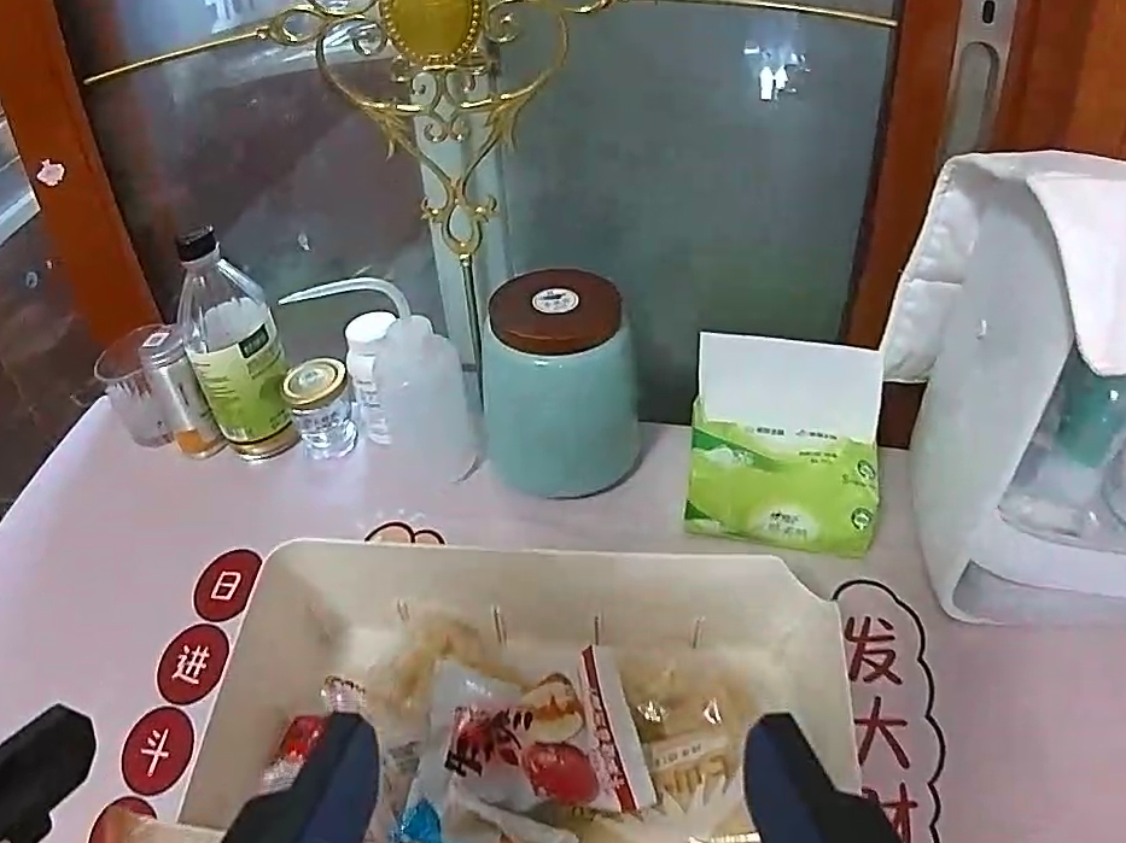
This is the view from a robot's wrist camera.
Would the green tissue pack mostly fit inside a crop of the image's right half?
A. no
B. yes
B. yes

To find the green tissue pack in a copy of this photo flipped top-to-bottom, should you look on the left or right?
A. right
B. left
A. right

